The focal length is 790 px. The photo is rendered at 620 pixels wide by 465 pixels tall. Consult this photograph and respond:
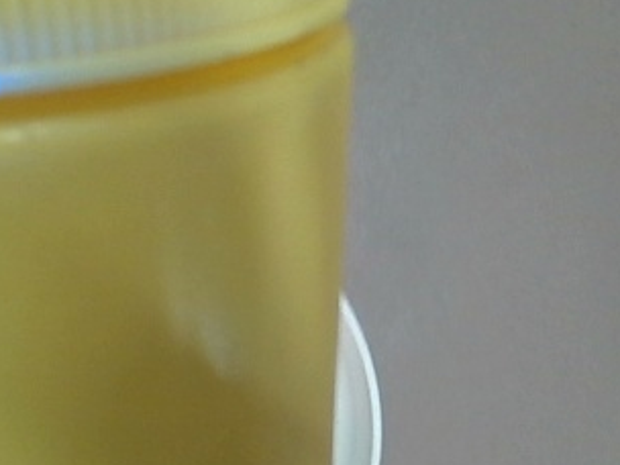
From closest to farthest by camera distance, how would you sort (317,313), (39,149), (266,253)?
1. (39,149)
2. (266,253)
3. (317,313)

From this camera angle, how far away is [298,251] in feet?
0.705

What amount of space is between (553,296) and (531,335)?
17 mm

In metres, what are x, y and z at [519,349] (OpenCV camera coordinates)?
(0.081, 0.046, 0.318)

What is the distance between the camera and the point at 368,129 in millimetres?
297

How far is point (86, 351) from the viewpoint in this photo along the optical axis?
7.5 centimetres

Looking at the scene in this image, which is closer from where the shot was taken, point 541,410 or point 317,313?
point 317,313

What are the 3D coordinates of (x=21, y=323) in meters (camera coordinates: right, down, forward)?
(-0.028, 0.009, 0.073)

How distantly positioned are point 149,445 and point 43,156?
32mm

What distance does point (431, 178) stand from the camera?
0.304 m

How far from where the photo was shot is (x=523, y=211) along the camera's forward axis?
1.024 feet

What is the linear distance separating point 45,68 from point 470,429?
277mm

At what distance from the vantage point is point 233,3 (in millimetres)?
89

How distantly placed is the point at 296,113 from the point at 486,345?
0.150m

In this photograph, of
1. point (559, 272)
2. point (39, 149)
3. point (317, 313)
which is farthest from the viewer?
point (559, 272)

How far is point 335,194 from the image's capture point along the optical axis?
0.248 m

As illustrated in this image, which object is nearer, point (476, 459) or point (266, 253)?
point (266, 253)

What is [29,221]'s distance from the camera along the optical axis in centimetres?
7.0

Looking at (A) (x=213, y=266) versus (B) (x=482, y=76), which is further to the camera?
(B) (x=482, y=76)

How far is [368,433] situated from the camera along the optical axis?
0.294 meters

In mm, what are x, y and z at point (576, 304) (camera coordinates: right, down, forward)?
(103, 29, 320)

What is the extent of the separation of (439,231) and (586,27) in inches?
3.61
